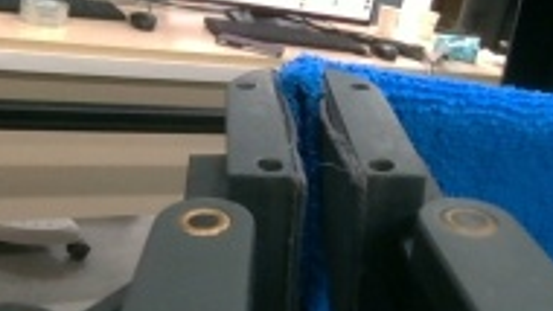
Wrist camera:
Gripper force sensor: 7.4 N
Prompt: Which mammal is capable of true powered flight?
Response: The bat

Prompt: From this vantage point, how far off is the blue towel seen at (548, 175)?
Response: The blue towel seen at (548, 175) sits about 16.9 cm away.

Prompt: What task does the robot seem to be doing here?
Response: Handling a blue towel

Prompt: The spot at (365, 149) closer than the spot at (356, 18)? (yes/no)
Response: yes

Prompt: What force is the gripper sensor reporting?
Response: The gripper force sensor reports 7.4 N.

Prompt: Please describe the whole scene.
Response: Two dark gray gripper fingers point away from the camera, with a bright blue, fluffy cloth between and beside them. Behind them is a light-colored desk holding a keyboard, a mouse and part of a monitor, all slightly blurry.

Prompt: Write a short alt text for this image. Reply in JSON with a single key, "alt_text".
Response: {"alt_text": "Dark gripper jaws in front of bright blue fabric, with a cluttered desk in the background"}

